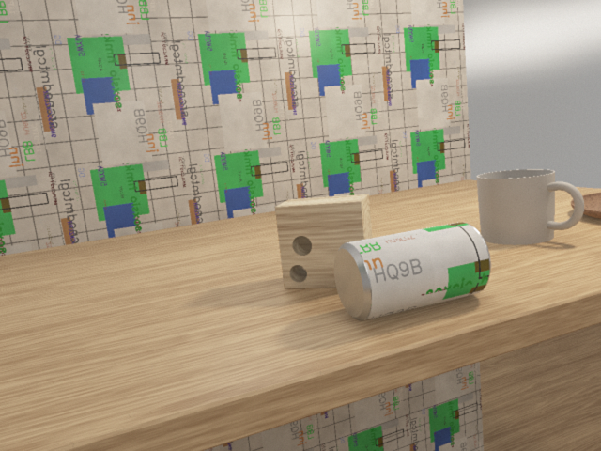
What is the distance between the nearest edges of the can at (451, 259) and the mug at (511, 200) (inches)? 7
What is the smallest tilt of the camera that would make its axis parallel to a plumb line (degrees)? 80
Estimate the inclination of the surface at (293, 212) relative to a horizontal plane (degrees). 90
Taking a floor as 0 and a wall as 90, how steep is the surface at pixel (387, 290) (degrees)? 86
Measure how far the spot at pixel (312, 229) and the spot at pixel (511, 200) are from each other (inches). 10
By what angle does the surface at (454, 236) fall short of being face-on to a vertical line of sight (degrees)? 34
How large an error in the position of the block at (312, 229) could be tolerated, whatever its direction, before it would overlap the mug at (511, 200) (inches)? 7
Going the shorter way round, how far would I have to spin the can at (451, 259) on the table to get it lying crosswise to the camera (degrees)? 20
